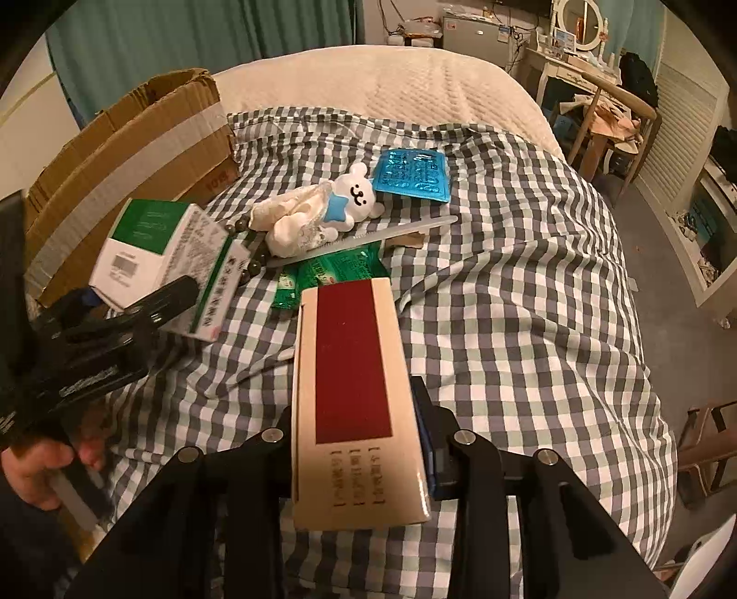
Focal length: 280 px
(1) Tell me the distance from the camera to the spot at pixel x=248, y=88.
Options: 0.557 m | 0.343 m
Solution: 0.343 m
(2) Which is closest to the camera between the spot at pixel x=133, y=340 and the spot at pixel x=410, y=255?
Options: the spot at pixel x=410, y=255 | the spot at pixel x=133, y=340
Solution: the spot at pixel x=133, y=340
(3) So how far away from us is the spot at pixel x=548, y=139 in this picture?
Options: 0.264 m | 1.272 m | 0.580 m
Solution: 0.264 m
